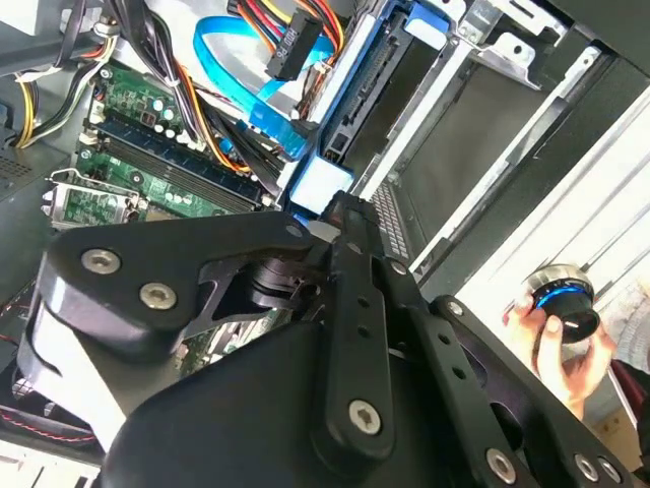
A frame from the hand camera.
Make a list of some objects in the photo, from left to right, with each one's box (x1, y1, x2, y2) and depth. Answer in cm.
multicolored wire bundle: [12, 37, 117, 148]; 30.0 cm
green motherboard: [63, 189, 122, 226]; 36.3 cm
green motherboard: [76, 146, 229, 218]; 35.6 cm
green motherboard: [95, 64, 184, 138]; 31.0 cm
multicolored wire bundle: [107, 0, 282, 194]; 23.1 cm
blue flat cable: [193, 16, 333, 159]; 14.8 cm
blue flat cable: [257, 79, 285, 102]; 25.5 cm
black cable connector: [266, 9, 323, 81]; 14.0 cm

